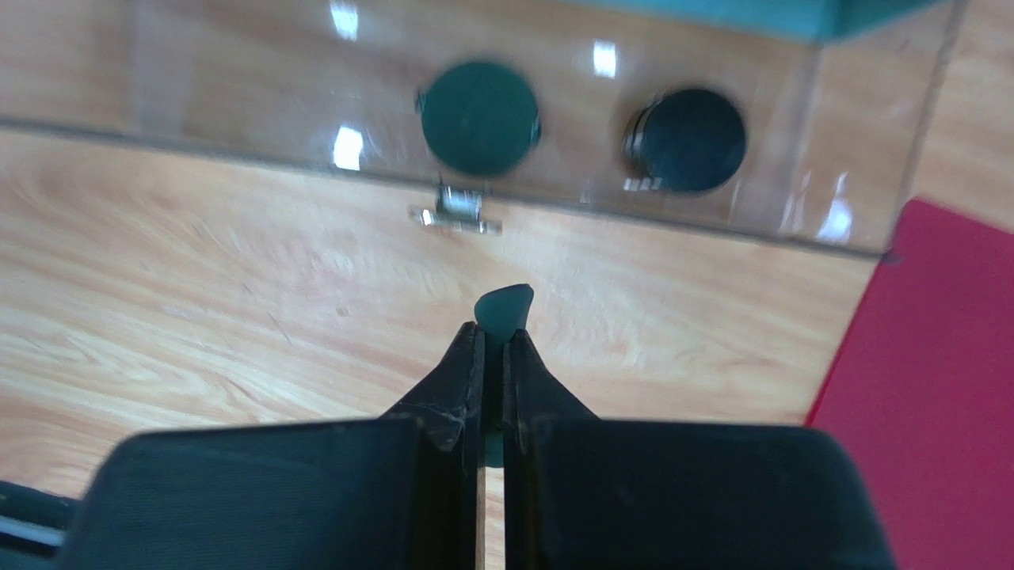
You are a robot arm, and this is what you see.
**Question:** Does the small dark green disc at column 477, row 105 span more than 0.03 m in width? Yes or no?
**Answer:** yes

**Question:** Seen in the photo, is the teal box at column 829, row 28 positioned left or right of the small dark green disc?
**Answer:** right

